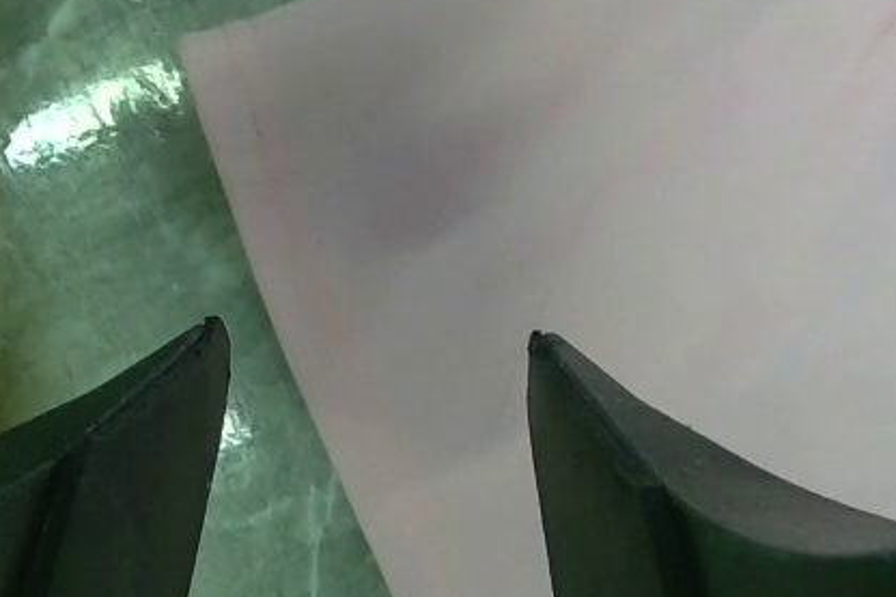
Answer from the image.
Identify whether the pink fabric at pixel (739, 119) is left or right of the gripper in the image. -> right
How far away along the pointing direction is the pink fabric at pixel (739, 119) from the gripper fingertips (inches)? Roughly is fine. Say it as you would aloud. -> four inches
